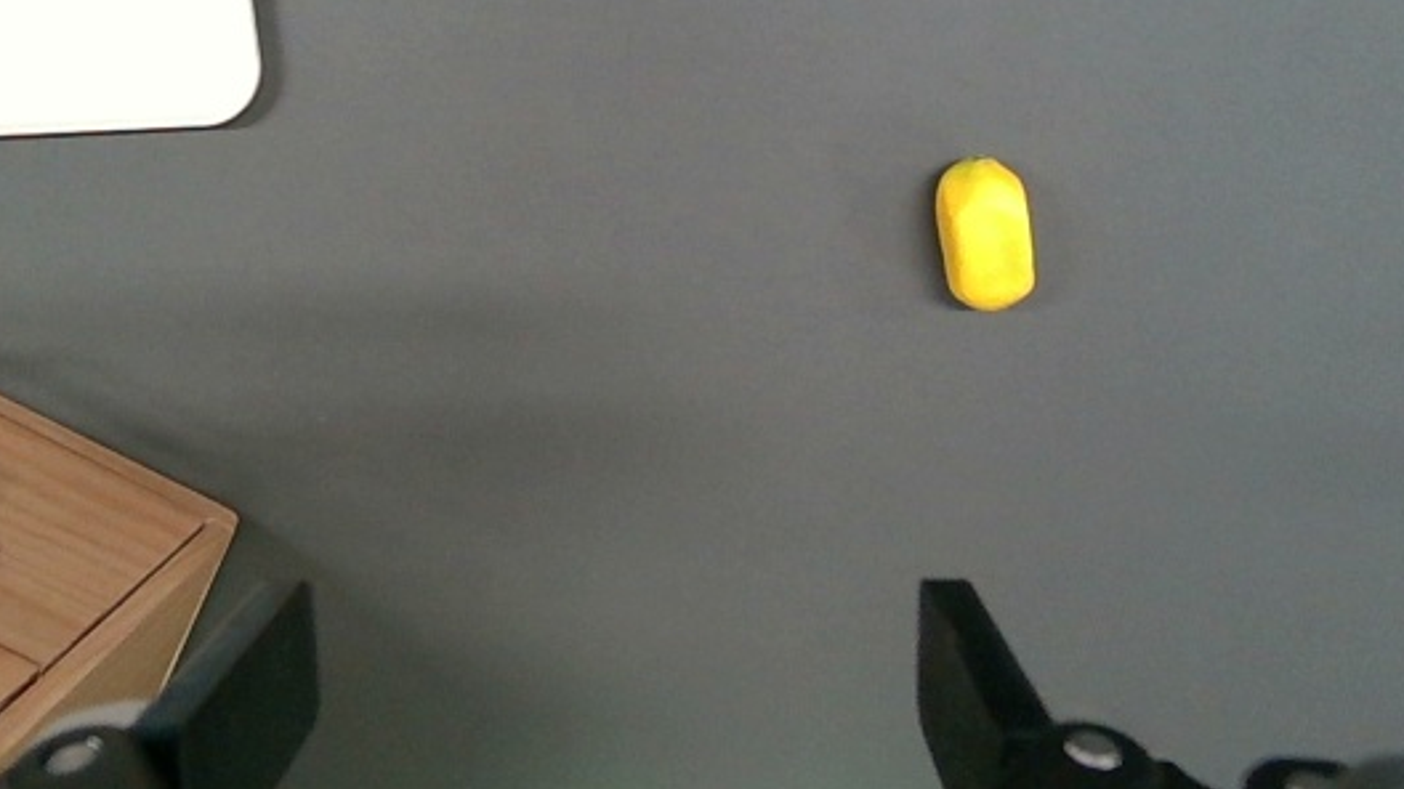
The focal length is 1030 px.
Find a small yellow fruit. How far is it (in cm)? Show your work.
Location: (979, 195)
Endpoints: (975, 157), (995, 310)
Apparent size = sqrt((995 - 975)**2 + (310 - 157)**2) = 154 px
True size ~ 8.0 cm
Distance = focal length * true size / apparent size = 1030 * 8.0 / 154 = 53.5 cm
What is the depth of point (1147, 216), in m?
0.558
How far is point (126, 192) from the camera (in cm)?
58.5
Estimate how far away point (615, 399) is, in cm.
59.8
